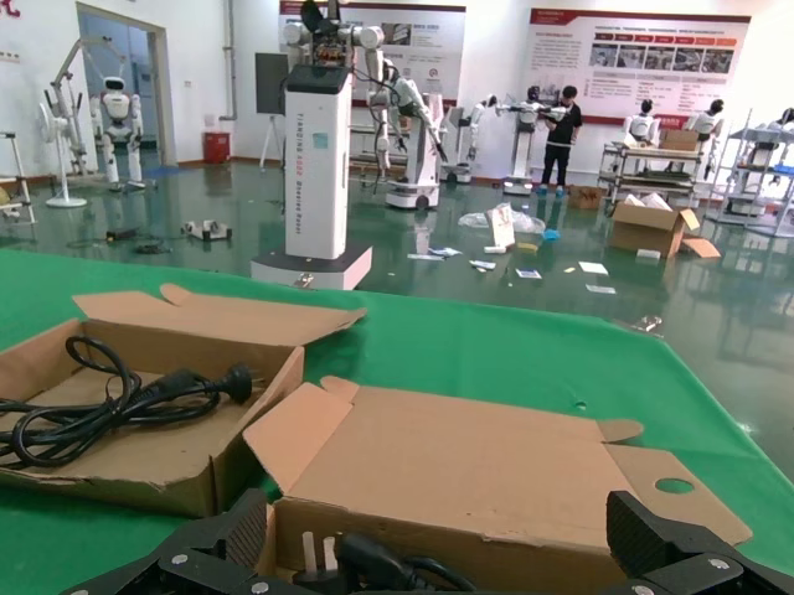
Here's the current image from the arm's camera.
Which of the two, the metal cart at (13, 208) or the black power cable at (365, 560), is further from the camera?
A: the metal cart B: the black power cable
A
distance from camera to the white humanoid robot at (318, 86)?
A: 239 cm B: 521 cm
A
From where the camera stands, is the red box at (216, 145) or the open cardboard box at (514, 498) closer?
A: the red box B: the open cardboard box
B
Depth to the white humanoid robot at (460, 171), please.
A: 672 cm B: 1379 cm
A
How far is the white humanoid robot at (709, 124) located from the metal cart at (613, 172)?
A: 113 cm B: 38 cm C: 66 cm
A
